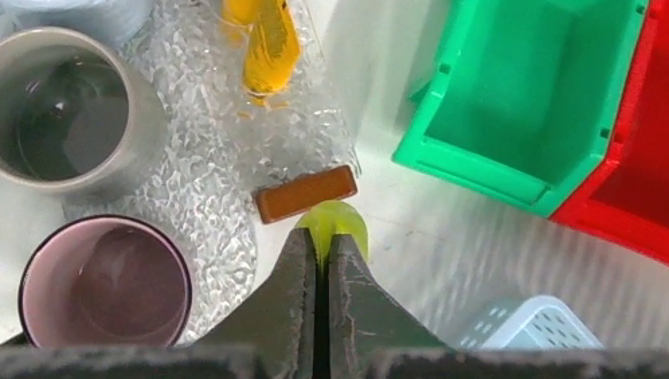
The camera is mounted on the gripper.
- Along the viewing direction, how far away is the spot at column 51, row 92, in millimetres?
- Roughly 386 mm.
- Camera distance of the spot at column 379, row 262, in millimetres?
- Close to 422 mm.
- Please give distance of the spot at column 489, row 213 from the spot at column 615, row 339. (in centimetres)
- Close to 13.9 cm.
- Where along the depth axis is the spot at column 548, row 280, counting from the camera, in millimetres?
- Approximately 439 mm.
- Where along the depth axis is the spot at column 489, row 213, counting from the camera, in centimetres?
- Maybe 43.6 cm.
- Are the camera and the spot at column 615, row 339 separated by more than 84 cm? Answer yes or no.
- No
